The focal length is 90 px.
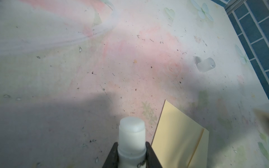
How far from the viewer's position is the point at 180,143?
0.153 metres

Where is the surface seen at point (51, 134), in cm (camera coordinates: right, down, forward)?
(-8.3, 4.1, 9.8)

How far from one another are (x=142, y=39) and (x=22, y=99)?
0.632ft

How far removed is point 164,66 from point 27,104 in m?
0.204

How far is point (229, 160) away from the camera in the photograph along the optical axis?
186mm

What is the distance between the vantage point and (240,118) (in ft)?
0.795

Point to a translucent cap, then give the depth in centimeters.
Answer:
(206, 64), 21.4 centimeters

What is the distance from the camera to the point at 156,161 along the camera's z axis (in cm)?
6.9

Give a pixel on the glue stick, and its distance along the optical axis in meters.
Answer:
(131, 136), 0.069 meters

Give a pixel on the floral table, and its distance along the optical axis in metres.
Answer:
(73, 58), 0.127 metres

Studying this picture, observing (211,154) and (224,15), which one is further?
(224,15)

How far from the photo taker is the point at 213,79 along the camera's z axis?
0.241 metres

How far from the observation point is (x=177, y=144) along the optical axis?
149 millimetres

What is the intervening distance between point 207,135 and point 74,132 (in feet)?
0.749

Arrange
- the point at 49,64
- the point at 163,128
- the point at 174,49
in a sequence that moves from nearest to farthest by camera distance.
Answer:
the point at 49,64
the point at 163,128
the point at 174,49

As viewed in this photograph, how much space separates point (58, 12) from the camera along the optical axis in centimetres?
13.8

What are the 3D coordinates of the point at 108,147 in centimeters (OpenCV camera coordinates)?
(-2.7, 6.3, 11.4)

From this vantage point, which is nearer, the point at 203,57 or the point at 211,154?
the point at 211,154

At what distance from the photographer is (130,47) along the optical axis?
16.9 centimetres
